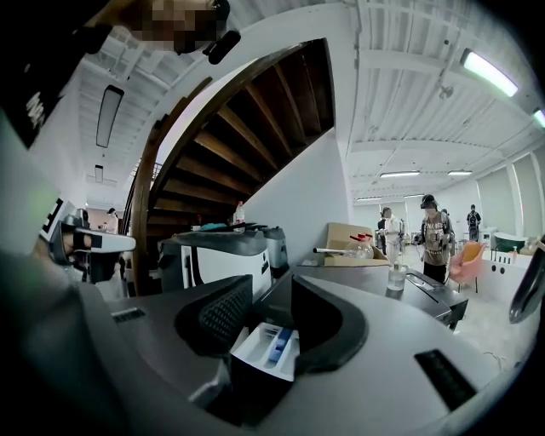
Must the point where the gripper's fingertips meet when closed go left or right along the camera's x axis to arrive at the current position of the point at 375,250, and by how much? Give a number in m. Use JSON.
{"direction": "right", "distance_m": 1.102}

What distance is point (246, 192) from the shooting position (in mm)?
1840

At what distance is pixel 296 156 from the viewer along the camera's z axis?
173.6 centimetres

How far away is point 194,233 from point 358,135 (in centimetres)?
272.8

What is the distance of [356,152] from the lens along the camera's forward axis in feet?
6.805

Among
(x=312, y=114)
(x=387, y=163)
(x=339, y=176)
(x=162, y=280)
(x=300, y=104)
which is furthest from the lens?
(x=387, y=163)

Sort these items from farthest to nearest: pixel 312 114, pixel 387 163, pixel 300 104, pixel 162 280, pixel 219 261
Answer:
pixel 387 163
pixel 312 114
pixel 300 104
pixel 162 280
pixel 219 261

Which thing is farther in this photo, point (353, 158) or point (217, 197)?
point (353, 158)

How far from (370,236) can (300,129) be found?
1382mm

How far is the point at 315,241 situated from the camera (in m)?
1.626

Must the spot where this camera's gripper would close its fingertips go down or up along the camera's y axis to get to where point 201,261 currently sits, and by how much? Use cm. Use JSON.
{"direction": "down", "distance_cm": 17.3}

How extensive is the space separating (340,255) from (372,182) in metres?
3.804

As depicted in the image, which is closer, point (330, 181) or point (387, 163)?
point (330, 181)

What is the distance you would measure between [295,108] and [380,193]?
5.150 meters

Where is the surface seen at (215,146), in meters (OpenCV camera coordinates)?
(-0.511, -0.595, 1.006)

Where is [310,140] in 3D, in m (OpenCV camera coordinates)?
(0.539, -1.049, 1.658)

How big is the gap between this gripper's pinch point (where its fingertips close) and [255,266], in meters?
0.565

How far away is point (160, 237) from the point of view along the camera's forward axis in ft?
4.275

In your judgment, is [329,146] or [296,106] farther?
[329,146]

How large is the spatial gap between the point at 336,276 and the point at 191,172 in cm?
134.6

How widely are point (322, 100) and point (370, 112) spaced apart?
2.657 ft

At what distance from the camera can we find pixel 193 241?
584 millimetres

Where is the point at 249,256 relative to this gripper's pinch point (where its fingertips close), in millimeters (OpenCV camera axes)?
(-104, 159, 495)

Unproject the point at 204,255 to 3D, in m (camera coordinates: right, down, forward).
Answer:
(-0.319, 0.196, 0.546)

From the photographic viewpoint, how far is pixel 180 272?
1.815 ft

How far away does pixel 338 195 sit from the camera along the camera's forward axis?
5.174 feet

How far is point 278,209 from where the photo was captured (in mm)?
1825
